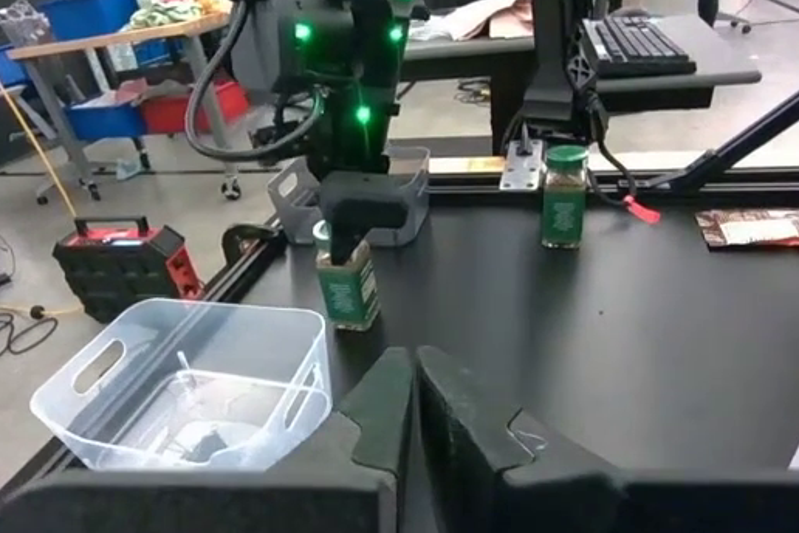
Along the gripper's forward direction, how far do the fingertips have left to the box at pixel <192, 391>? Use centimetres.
30.4 centimetres
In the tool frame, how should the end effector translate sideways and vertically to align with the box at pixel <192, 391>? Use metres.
left: 0.173 metres and down: 0.201 metres
